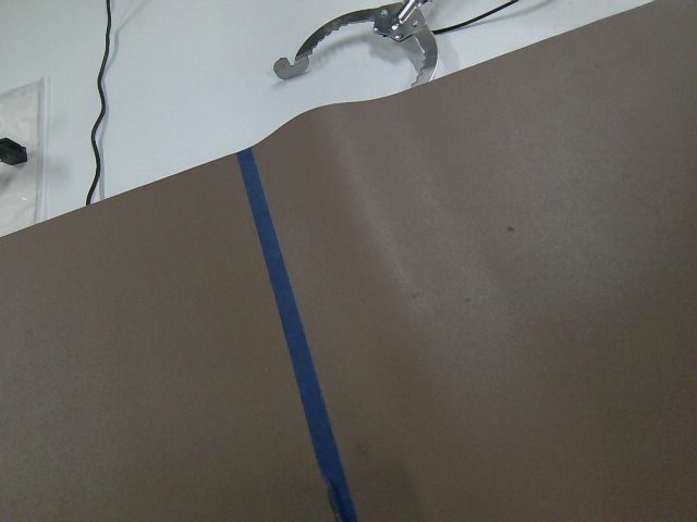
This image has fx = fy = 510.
Please tell me the depth of the surface at (x=259, y=111) as seen from the camera. Roughly is fine. 0.48 m
Please tell me the depth of the surface at (x=554, y=469) as seen from the camera. Roughly is fine. 0.21 m
Please tell me the depth of the surface at (x=280, y=313) as seen from the camera. Roughly is fine. 0.26 m
Please tell me the depth of the surface at (x=269, y=315) as seen from the camera. Roughly is fine. 0.26 m
Please tell me the depth of the surface at (x=258, y=467) as seen from the camera. Roughly is fine. 0.23 m
